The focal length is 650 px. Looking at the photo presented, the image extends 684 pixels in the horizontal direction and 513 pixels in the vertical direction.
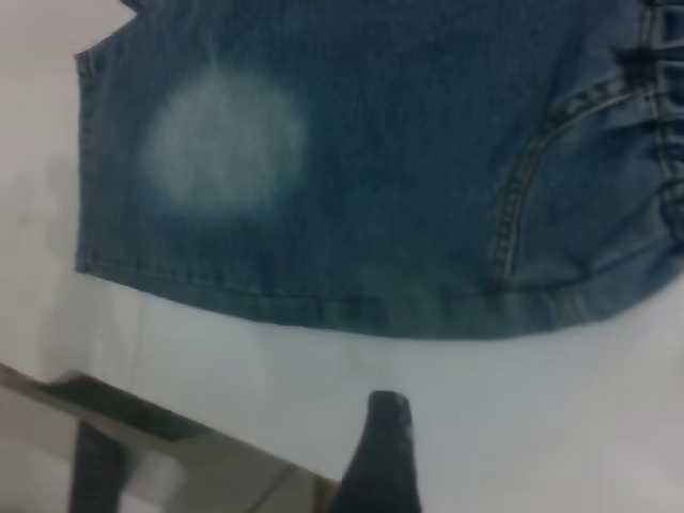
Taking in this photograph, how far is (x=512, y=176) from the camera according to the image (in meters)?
0.315

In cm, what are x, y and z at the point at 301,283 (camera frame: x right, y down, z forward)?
(-2.1, 1.3, 40.3)

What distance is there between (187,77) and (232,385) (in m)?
0.220

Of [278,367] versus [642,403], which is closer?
[642,403]

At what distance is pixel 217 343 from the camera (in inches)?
17.89

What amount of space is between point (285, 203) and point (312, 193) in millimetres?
23

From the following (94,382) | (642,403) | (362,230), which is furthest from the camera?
(94,382)

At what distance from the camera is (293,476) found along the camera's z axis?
410mm

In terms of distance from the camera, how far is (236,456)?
0.442 m

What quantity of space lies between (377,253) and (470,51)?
4.61 inches

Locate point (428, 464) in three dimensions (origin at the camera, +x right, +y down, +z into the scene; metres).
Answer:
(0.050, 0.109, 0.353)

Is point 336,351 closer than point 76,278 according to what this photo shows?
Yes

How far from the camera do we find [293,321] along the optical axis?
16.10 inches

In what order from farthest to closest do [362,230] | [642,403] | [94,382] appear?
[94,382], [362,230], [642,403]

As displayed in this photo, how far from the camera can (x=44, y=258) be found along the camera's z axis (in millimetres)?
592

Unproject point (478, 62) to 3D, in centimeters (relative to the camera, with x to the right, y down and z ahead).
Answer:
(7.1, -10.0, 32.8)

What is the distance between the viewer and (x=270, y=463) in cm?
42.2

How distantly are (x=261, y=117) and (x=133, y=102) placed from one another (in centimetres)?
14.0

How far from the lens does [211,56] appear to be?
0.448 metres

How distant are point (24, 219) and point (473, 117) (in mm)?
460

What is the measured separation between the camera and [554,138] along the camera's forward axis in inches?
11.75

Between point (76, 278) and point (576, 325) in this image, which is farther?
point (76, 278)

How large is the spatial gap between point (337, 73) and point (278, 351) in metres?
0.177
